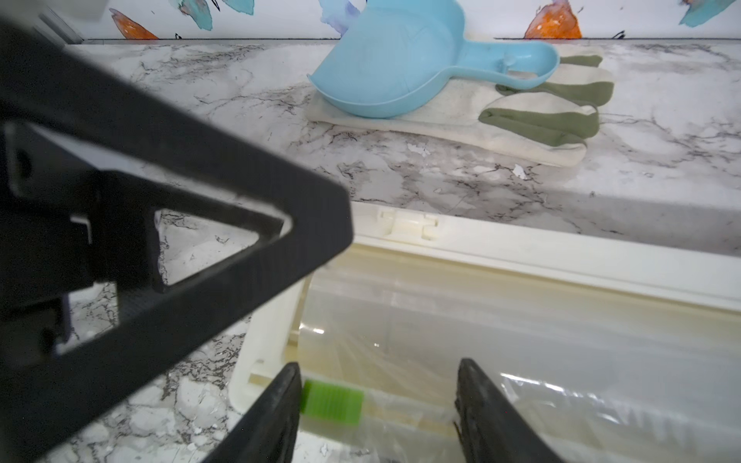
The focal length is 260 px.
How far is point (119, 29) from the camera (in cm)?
37.3
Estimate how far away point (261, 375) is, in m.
0.12
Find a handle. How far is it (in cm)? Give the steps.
Position in the image: (487, 60)
Edge pixels: (456, 64), (557, 65)
Size in pixels = √((557 − 456)² + (65 − 64)²) = 101 px
Physical size ≈ 7.4 cm
Distance from the camera = focal length × physical size ÷ size in pixels = 260 × 7.4 ÷ 101 = 19.0 cm
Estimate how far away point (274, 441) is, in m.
0.07
